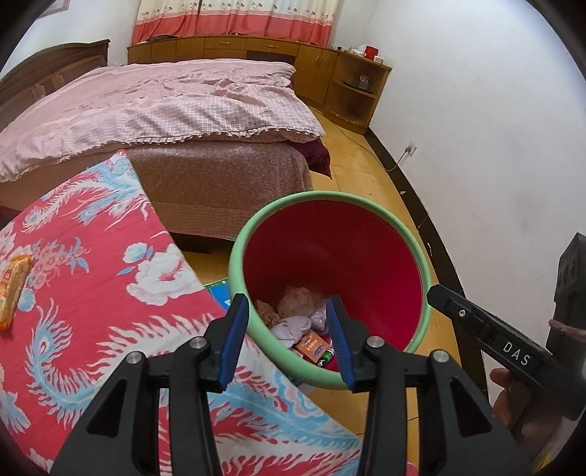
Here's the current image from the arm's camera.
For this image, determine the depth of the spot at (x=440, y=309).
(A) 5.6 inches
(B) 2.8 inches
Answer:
A
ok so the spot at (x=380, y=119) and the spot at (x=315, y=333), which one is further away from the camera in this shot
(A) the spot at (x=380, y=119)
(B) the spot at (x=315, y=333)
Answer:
A
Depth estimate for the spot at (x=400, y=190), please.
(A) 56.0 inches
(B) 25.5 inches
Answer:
A
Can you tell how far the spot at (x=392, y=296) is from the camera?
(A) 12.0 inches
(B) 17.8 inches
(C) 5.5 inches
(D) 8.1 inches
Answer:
A
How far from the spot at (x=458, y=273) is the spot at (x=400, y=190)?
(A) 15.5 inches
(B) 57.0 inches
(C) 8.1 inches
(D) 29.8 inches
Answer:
D
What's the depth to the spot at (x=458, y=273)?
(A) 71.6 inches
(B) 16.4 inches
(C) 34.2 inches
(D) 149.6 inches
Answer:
C
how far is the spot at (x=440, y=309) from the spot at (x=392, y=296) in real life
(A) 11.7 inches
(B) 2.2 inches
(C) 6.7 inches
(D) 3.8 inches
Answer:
C
